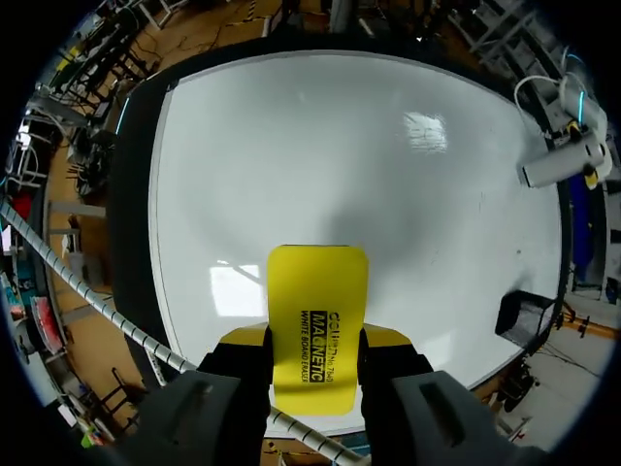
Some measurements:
Q: Depth reading at point (x=314, y=271)? No need to be exact.
A: 0.09 metres
Q: How far away does point (x=278, y=117) sit from the point where this was shot? No need to be exact.
A: 0.21 metres
Q: Need depth of point (x=164, y=339) from the camera. No need to be exact.
A: 0.20 metres
Q: What's the range from the camera to point (x=190, y=165)? No need to be exact.
A: 0.20 metres
Q: What is the true 3D distance from point (x=164, y=339) to point (x=147, y=262)? No need to be exact.
A: 0.11 metres
Q: Give an estimate of the distance between point (x=278, y=117) and point (x=464, y=305). No need to be exact.
A: 0.34 metres
Q: how far away is point (x=451, y=119) from the camera in this shot
No need to be exact.
A: 0.21 metres
